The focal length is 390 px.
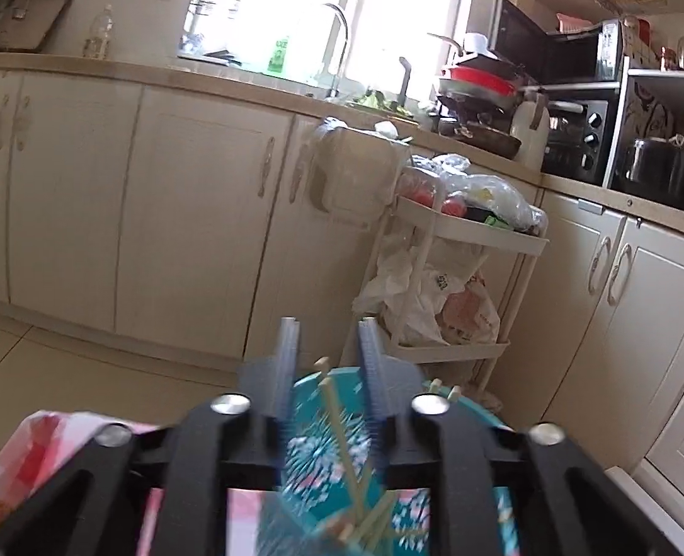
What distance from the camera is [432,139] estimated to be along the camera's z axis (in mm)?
927

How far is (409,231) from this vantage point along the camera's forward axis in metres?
0.813

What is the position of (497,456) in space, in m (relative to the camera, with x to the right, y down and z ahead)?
(0.033, 0.039, 0.073)

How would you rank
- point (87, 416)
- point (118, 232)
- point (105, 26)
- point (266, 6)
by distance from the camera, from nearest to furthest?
point (87, 416)
point (118, 232)
point (105, 26)
point (266, 6)

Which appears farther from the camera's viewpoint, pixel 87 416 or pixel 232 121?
pixel 232 121

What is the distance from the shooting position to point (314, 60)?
52.40 inches

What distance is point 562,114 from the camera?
114.4 cm

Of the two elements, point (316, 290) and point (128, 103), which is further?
point (316, 290)

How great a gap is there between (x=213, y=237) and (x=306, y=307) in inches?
11.98

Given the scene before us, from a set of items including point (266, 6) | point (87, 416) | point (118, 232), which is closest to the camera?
point (87, 416)

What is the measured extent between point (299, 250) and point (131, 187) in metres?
0.451

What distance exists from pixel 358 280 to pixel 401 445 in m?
0.944

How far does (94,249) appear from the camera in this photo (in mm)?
855

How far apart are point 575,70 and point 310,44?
1.064 metres

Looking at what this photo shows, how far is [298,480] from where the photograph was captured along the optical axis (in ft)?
0.760

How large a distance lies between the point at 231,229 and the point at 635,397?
40.87 inches

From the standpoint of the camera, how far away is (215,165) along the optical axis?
0.851 m

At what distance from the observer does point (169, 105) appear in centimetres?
77.3

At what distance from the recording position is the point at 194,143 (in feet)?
2.691

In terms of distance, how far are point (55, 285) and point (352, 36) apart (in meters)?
1.399

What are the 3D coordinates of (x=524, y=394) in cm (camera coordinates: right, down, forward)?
(52.5, 34.6, 99.9)

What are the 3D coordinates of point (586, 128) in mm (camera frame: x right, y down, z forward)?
(822, -467, 1035)

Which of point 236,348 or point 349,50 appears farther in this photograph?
point 349,50
